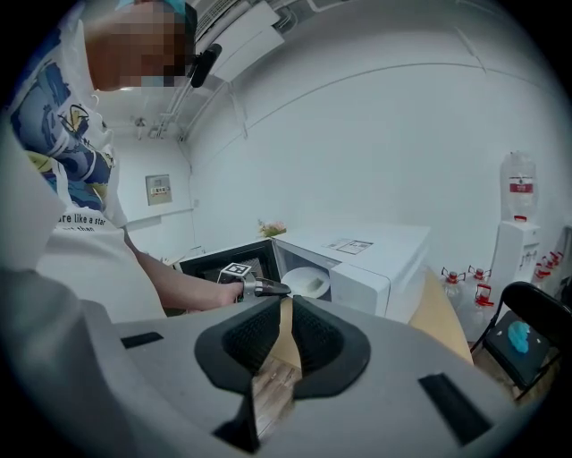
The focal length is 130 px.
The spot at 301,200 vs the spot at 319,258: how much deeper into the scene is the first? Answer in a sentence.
The spot at 301,200 is farther from the camera than the spot at 319,258 by 88.6 centimeters.
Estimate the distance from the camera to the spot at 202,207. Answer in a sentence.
In this image, the depth of the spot at 202,207 is roughly 214.7 centimeters.
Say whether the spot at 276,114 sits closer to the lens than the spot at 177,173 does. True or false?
true
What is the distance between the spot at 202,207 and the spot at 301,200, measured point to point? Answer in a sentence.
The spot at 202,207 and the spot at 301,200 sit about 189.8 centimeters from each other.
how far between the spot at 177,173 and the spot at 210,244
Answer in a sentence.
Measured point to point, the spot at 177,173 and the spot at 210,244 are 156.9 centimeters apart.
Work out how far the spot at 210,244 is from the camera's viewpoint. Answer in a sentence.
The scene depth at the spot at 210,244 is 217.8 centimeters.
